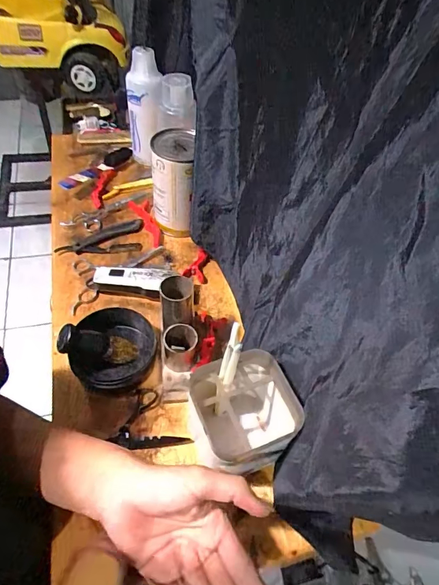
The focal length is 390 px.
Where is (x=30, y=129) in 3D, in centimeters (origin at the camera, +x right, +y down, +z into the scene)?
(-113.8, -98.4, 235.5)

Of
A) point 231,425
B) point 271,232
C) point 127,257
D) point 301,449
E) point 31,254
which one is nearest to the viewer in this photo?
point 301,449

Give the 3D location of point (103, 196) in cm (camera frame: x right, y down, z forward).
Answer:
(-20.1, -16.6, 67.4)

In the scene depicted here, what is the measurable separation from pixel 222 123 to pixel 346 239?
29.1cm

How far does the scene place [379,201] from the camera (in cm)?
23.2

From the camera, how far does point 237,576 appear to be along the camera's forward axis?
0.293m

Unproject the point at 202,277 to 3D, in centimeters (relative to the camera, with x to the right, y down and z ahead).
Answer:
(-2.5, -2.2, 56.9)

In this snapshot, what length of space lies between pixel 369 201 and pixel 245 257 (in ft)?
0.841

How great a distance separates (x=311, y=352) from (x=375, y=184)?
16.4 centimetres

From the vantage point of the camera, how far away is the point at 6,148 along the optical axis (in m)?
2.284

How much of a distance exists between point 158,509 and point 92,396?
0.190 m

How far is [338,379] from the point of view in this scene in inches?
12.18

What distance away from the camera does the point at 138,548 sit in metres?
0.297

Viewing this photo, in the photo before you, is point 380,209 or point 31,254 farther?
point 31,254

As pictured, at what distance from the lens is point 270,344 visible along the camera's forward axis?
1.381 feet

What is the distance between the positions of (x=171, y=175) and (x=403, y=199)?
38.4cm

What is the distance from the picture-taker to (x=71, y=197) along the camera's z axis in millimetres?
668

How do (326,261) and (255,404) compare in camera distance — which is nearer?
(326,261)

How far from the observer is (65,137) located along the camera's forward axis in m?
0.776

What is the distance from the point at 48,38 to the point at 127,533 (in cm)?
170.9

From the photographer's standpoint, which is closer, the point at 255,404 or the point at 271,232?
the point at 271,232

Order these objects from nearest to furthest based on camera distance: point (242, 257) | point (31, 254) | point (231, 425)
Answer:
point (231, 425)
point (242, 257)
point (31, 254)

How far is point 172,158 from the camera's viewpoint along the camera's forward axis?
20.98 inches
